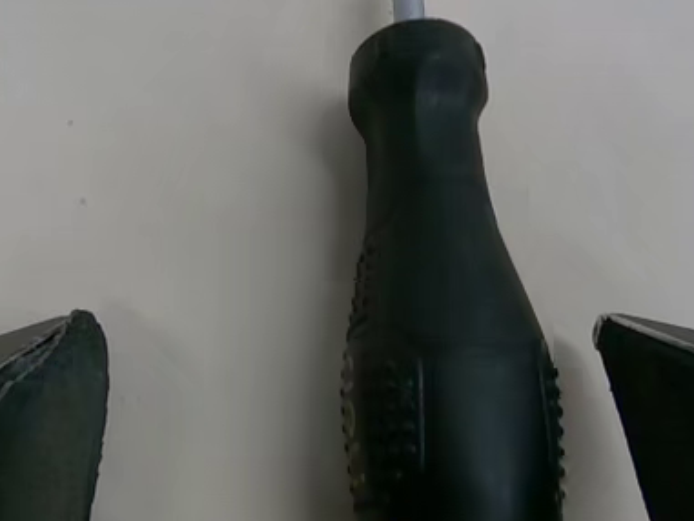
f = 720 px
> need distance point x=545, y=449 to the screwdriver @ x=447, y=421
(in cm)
around 1.3 cm
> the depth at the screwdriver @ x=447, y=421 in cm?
around 8.1 cm
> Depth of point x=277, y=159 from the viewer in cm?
around 11.7 cm
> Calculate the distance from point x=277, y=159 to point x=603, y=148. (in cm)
around 5.5 cm
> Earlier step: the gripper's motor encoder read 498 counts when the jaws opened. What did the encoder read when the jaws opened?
The encoder read 498 counts.
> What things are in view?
a screwdriver and two gripper fingers
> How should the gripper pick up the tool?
close evenly on the handle's sides
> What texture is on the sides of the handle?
small raised bumps
